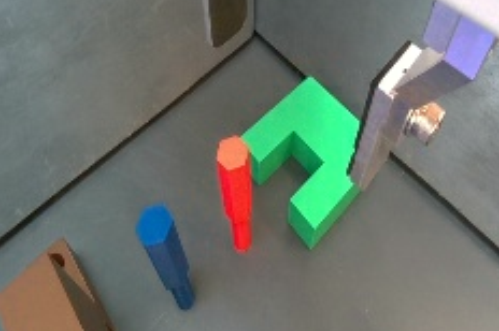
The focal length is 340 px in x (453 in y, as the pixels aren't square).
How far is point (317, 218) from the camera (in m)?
0.286
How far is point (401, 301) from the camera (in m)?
0.284
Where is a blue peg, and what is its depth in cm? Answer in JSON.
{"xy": [166, 256], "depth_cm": 21.0}
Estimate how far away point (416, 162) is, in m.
0.333
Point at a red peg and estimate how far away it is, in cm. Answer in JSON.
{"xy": [235, 192], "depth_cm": 23.8}
